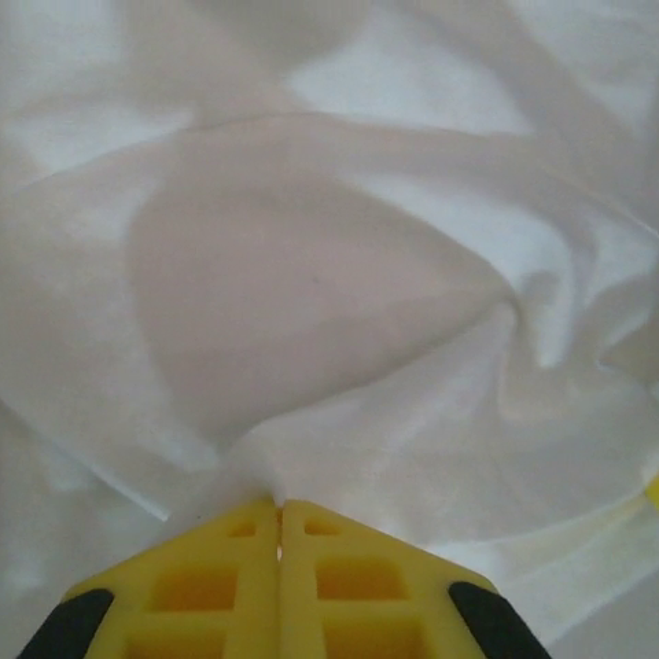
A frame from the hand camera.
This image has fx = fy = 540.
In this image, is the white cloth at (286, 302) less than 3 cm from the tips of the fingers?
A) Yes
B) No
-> B
